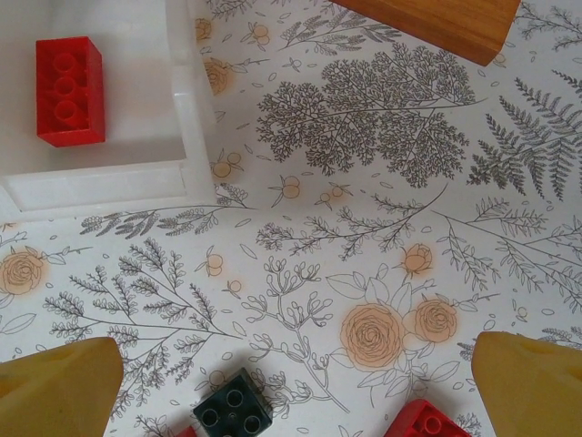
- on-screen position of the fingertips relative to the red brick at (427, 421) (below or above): above
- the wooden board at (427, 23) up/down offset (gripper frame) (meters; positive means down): -0.09
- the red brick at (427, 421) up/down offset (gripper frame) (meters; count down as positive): 0.11
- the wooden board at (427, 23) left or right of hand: right
